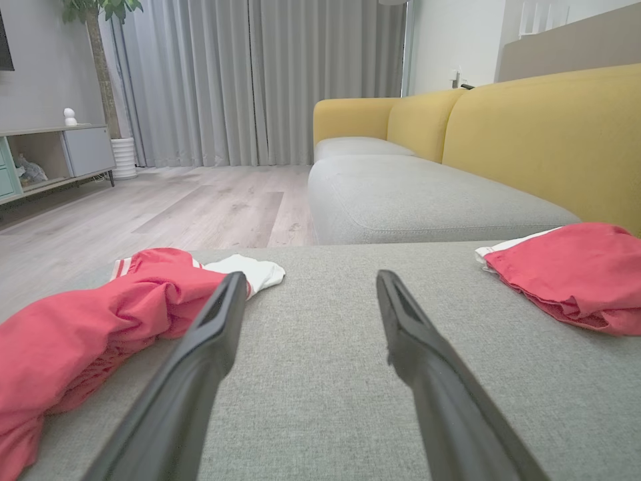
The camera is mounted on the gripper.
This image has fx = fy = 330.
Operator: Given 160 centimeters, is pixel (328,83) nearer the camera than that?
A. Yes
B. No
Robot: B. No
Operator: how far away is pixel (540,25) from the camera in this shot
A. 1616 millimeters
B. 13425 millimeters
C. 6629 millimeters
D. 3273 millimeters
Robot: A. 1616 millimeters
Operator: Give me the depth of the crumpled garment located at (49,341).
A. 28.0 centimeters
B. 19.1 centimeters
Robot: B. 19.1 centimeters
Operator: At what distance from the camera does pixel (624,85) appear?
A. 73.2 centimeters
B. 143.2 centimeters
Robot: A. 73.2 centimeters
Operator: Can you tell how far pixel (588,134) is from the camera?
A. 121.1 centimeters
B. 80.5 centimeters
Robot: B. 80.5 centimeters
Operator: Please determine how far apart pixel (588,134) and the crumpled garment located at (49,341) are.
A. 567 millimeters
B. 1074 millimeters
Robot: B. 1074 millimeters
